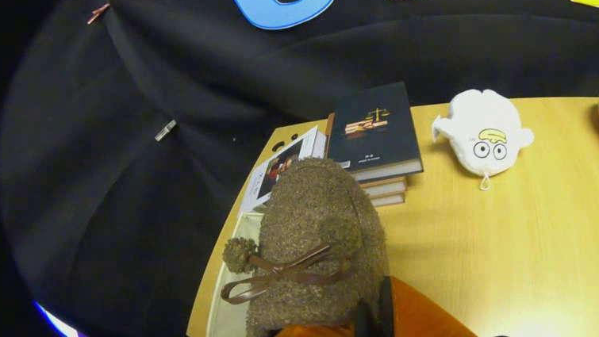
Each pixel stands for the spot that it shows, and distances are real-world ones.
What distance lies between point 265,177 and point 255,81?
15.83 inches

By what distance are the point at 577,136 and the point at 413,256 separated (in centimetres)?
47.4

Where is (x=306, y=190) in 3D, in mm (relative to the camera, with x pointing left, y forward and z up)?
(-4, 154, -15)

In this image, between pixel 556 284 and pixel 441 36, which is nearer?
pixel 556 284

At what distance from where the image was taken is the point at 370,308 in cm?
10.3

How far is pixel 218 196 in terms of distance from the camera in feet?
3.525

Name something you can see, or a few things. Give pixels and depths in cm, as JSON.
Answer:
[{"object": "pale storage box", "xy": [224, 308], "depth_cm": 32.6}, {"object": "shoe", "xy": [316, 245], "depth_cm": 12.6}]

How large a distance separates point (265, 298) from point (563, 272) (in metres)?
0.407

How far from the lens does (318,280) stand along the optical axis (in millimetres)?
112

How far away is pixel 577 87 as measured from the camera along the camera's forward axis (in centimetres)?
40.7

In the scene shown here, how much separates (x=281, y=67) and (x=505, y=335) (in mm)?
902

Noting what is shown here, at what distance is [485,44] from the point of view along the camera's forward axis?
1.570 ft

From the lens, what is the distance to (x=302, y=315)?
100mm

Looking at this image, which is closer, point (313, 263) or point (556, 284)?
point (313, 263)

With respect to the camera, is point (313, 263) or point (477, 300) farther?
point (477, 300)

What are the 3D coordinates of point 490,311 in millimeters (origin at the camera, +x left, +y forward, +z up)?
(-247, 237, -236)

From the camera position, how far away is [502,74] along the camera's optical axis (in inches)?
20.44

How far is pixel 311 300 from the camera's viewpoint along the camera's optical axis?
0.345 feet
